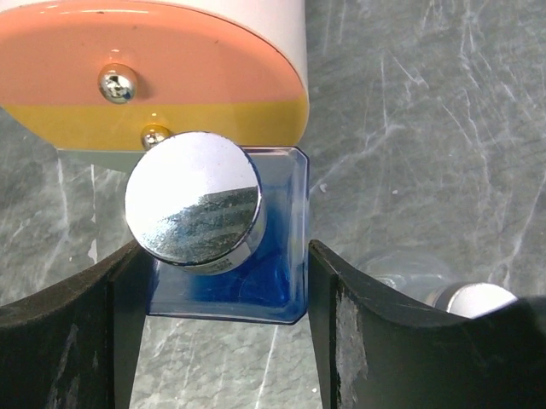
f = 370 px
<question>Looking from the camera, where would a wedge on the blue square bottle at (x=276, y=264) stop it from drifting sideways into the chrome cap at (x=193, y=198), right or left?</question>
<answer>left</answer>
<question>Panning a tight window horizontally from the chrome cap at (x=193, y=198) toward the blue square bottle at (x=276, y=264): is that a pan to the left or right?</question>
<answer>right</answer>
